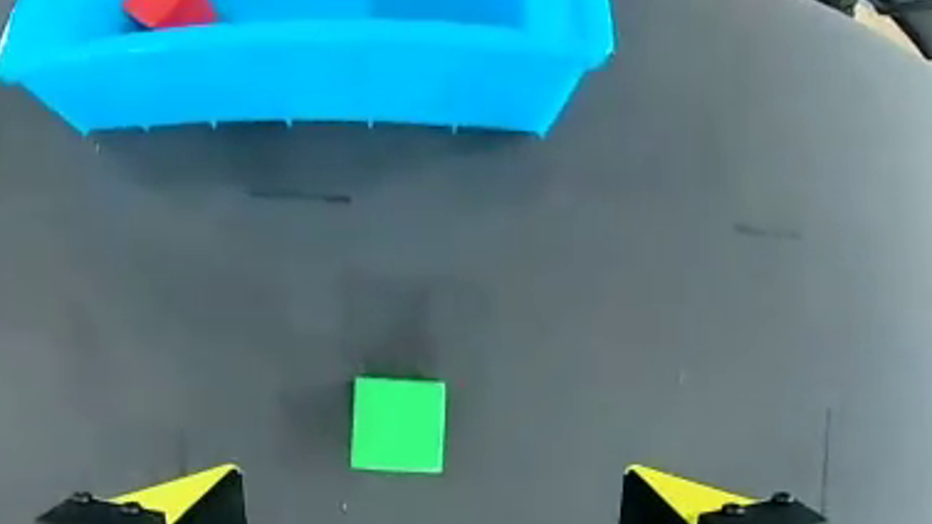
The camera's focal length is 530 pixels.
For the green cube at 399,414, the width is 2.8 centimeters.
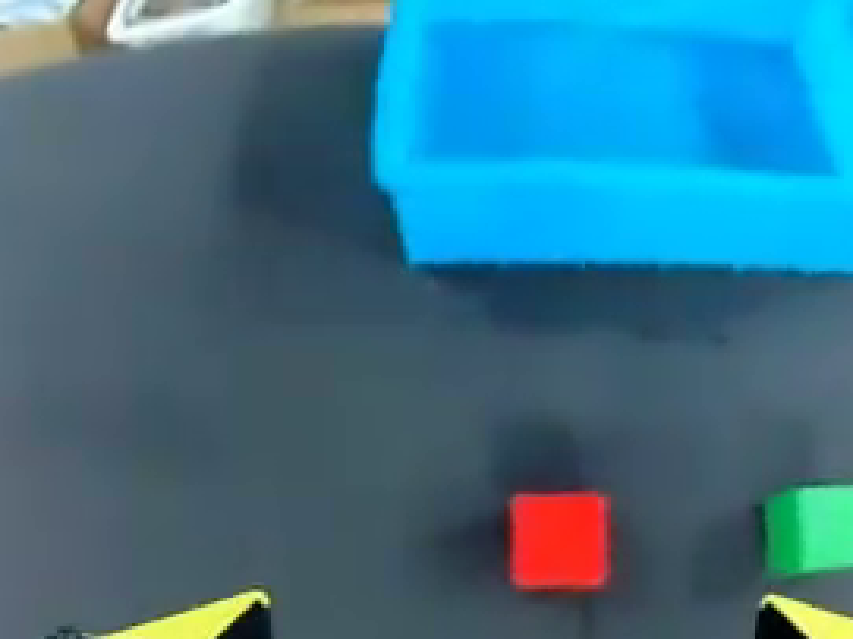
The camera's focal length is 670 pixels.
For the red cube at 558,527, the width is 3.2 centimeters.
